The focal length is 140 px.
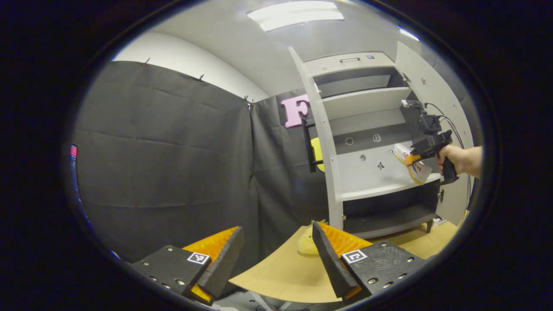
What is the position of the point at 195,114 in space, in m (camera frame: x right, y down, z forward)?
(-0.678, -0.406, 0.971)

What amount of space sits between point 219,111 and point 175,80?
604 mm

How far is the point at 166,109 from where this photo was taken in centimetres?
72.2

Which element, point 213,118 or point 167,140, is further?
point 213,118

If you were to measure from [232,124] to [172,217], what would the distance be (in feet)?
3.61

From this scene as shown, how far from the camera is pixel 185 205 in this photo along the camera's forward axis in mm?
708

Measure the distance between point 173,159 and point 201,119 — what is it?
47.7cm

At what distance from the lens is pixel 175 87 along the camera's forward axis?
2.601ft

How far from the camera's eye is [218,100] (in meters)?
1.26

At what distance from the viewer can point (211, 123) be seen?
3.604 ft

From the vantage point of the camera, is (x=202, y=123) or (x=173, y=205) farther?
(x=202, y=123)

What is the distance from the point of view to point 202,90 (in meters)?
1.08

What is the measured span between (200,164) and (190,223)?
490 mm

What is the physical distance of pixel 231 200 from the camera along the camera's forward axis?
1.03 meters

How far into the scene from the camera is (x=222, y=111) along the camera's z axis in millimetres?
1270

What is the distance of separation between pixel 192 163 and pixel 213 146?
10.23 inches

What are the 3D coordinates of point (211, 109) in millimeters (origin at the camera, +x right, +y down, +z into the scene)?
(-614, -510, 1143)

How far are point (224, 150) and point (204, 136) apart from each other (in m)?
0.22

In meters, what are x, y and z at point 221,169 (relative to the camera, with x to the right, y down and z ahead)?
(-0.444, 0.114, 1.057)

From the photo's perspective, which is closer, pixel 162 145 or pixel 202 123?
pixel 162 145

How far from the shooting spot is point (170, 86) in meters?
0.74
